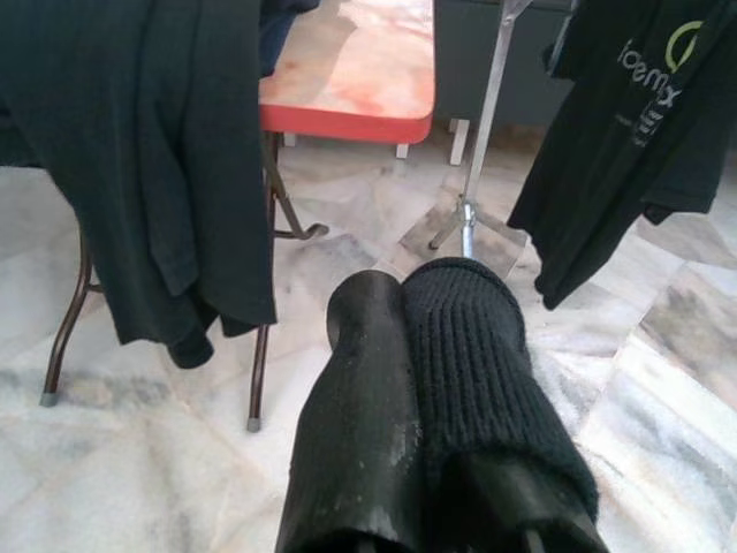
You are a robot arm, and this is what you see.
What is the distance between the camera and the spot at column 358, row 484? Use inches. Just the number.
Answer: 2.9
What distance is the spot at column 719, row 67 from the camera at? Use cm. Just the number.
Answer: 57.8
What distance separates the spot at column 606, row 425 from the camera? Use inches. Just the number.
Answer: 37.0
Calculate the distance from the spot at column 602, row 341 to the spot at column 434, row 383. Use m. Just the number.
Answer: 1.165
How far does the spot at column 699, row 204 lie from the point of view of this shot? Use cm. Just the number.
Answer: 65.4
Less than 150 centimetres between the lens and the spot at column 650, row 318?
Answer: Yep
